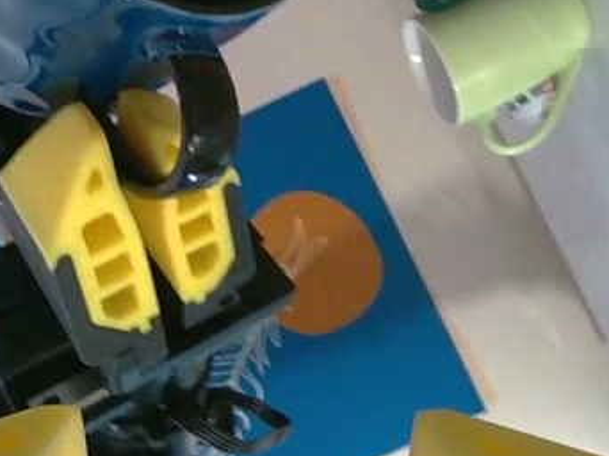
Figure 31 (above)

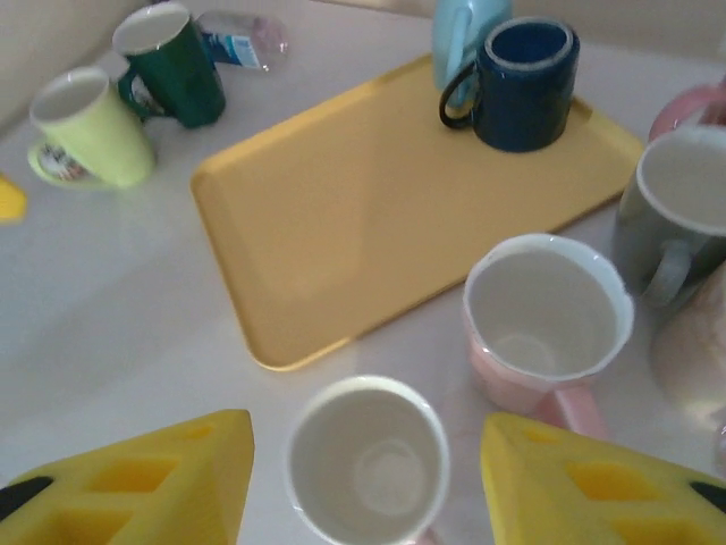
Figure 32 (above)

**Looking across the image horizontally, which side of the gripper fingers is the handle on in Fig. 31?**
right

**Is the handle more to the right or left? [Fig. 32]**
right

